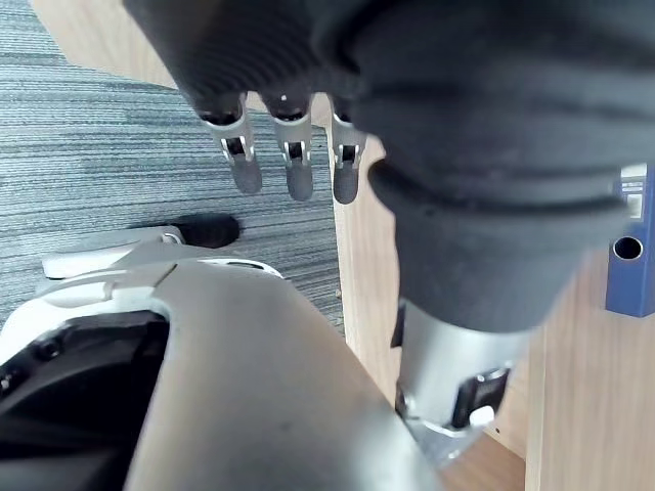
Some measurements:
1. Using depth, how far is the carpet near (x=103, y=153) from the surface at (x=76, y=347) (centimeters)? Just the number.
53.7
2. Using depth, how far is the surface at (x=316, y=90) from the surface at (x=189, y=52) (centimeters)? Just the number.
3.3
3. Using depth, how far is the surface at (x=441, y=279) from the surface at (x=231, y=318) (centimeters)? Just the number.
6.4
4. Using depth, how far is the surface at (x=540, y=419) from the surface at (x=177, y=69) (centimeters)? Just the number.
41.8
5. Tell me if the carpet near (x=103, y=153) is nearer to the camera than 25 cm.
no
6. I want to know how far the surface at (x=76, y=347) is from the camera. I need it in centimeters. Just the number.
10.1
